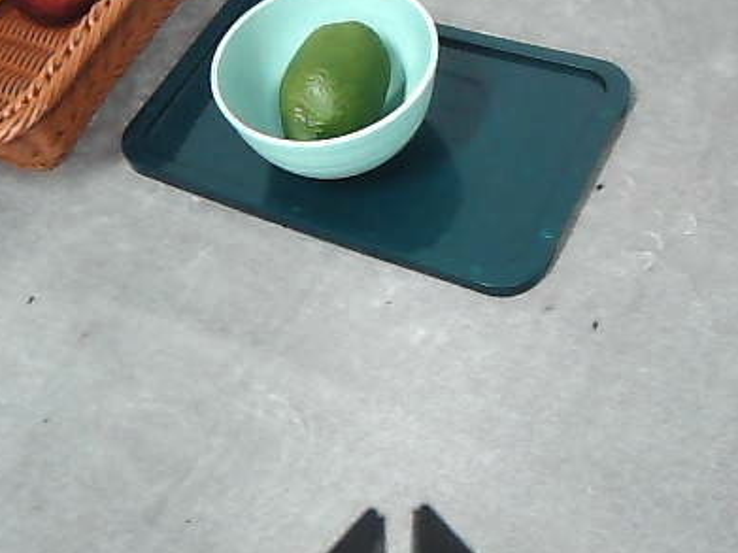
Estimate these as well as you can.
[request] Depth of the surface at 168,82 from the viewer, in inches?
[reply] about 21.1 inches
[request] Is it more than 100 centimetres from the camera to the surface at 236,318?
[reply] no
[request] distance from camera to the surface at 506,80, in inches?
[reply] about 19.6 inches
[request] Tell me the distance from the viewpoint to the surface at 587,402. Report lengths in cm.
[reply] about 38.4 centimetres
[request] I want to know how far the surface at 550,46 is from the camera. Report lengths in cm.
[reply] about 51.1 centimetres
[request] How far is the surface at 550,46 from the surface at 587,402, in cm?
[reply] about 23.2 centimetres
